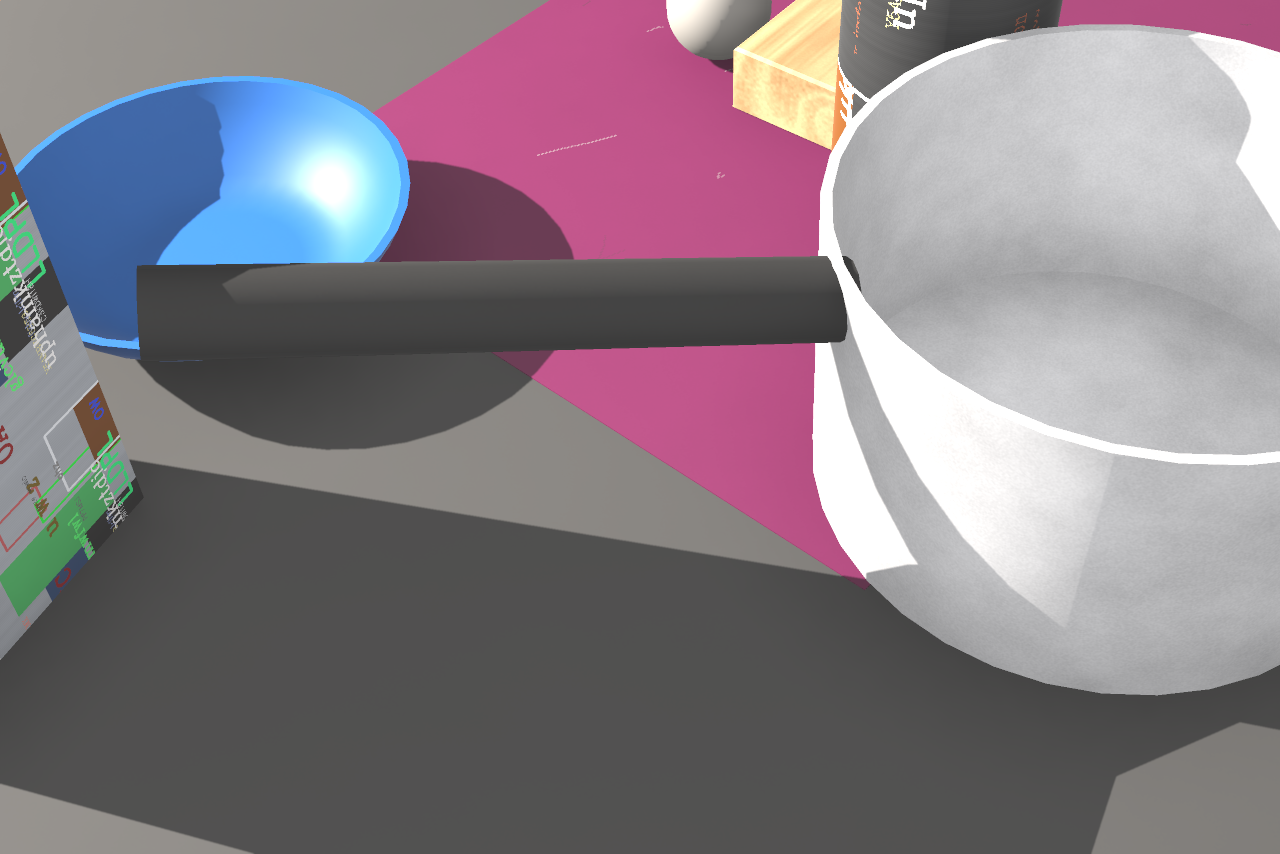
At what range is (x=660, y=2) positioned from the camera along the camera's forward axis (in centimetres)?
65.6

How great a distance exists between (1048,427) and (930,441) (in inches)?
1.35

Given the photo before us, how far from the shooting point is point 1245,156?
48.3 centimetres

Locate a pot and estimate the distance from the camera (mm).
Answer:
(1011, 275), 535 mm

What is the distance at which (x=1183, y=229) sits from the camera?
0.511 meters

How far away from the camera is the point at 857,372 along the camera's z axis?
0.409 metres

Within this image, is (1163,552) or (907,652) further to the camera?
(907,652)

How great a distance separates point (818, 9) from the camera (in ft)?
1.972

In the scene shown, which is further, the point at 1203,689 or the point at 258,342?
the point at 1203,689

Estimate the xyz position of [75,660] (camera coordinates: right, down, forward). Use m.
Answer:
(-0.155, 0.064, 0.447)

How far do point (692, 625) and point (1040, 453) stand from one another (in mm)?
120

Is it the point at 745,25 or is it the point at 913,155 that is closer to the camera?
the point at 913,155

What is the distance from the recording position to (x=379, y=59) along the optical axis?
0.636 m

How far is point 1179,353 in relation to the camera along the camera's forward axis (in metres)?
0.508

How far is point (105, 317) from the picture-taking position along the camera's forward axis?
0.530m

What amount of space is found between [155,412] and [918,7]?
0.262 m

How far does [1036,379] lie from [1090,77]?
3.61 inches

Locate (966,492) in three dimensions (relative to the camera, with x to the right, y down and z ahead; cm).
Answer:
(7.9, 1.6, 39.5)
